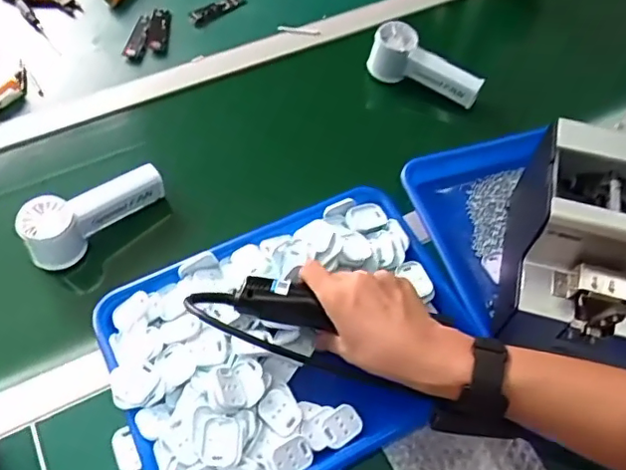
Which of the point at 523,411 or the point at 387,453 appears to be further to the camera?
the point at 387,453

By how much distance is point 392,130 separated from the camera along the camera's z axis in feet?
2.809

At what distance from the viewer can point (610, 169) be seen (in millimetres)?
527

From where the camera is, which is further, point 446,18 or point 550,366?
point 446,18

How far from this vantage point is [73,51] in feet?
2.507

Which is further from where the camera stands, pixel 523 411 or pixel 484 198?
pixel 484 198

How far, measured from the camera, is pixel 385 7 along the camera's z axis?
3.012ft

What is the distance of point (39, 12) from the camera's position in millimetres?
796

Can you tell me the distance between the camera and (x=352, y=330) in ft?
1.557

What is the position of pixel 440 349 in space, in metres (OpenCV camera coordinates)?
(0.102, 0.091, 0.455)

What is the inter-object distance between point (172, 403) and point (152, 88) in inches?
18.36

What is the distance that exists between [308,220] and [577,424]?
32.0 centimetres

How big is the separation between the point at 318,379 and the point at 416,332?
0.377 ft

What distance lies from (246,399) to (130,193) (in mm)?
262

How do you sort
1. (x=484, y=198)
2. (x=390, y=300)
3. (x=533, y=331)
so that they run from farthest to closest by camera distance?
(x=484, y=198) → (x=533, y=331) → (x=390, y=300)

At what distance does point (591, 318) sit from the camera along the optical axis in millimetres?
502

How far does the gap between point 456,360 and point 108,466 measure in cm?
32.0

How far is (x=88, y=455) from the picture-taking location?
0.508 m

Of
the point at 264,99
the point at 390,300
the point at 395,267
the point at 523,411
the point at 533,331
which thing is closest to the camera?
the point at 523,411

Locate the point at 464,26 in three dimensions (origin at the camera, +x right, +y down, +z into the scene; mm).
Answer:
(266, -367, 997)

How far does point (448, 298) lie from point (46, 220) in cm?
42.0

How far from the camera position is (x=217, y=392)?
492 mm

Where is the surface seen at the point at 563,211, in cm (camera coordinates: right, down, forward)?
(21.3, -2.0, 48.1)
